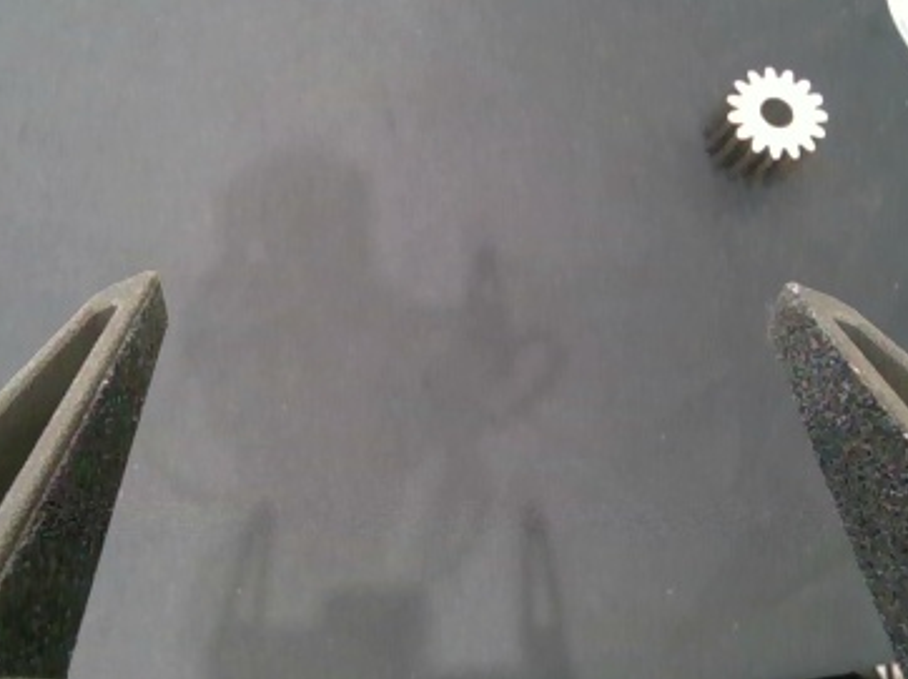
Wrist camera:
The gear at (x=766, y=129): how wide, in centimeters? From the image, the width of the gear at (x=766, y=129) is estimated at 4.2 cm.
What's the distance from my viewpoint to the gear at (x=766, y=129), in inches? The range from the camera to the gear at (x=766, y=129) is 13.4 in.
